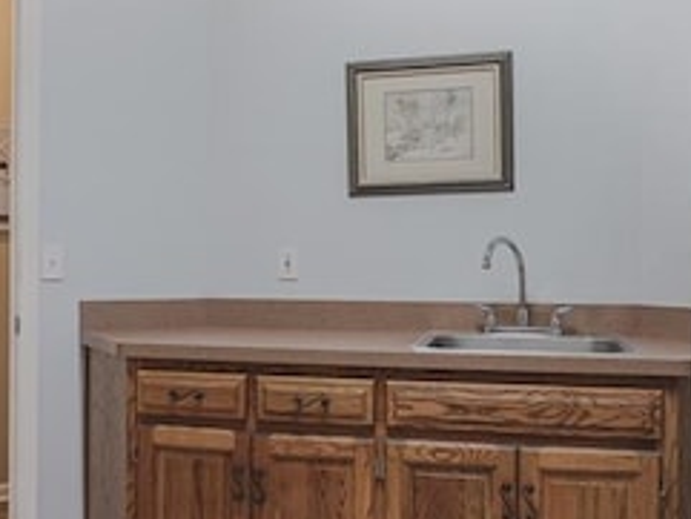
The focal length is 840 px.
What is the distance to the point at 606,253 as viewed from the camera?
8.10 ft

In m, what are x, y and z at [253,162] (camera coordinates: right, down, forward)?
(-0.31, -0.33, 2.83)

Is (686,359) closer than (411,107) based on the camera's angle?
Yes

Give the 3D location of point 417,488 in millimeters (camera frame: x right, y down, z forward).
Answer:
(175, 562, 2040)

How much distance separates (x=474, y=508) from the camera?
200 centimetres

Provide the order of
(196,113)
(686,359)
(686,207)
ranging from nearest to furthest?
(686,359) < (686,207) < (196,113)

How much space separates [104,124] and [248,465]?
1207 millimetres

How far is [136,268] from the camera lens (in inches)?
107

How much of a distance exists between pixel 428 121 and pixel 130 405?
1244 mm

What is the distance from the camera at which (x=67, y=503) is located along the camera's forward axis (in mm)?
2585

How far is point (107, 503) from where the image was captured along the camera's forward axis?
2410mm

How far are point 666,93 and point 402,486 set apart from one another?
133 centimetres

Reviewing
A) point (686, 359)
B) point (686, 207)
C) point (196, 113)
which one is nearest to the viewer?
point (686, 359)

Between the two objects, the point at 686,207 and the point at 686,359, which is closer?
the point at 686,359

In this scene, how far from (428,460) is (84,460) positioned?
3.84 ft

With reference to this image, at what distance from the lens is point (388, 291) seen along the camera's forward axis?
269 centimetres

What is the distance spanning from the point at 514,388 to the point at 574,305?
61 cm

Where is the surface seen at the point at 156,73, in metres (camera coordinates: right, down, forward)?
(-0.62, -0.61, 2.76)

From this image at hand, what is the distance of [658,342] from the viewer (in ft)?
7.46

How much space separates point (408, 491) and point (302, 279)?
0.93 metres

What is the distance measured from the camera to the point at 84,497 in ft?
8.53

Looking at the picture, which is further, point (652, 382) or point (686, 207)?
point (686, 207)

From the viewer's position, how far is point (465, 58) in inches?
103
